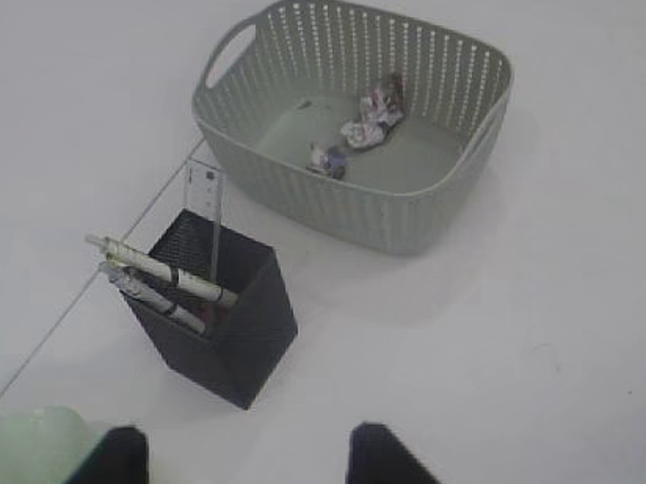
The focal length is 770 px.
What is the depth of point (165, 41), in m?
0.750
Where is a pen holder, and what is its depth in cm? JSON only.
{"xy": [232, 359], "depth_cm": 48.0}
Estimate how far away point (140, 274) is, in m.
0.471
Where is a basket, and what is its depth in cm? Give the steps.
Pixel: (319, 52)
Opposite edges: (308, 225), (380, 11)
Apparent size = sqrt((380 - 308)**2 + (225 - 11)**2) = 226 px
Actual size ~ 17.2 cm
Distance = focal length * actual size / apparent size = 770 * 17.2 / 226 = 58.6 cm
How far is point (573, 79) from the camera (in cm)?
62.2
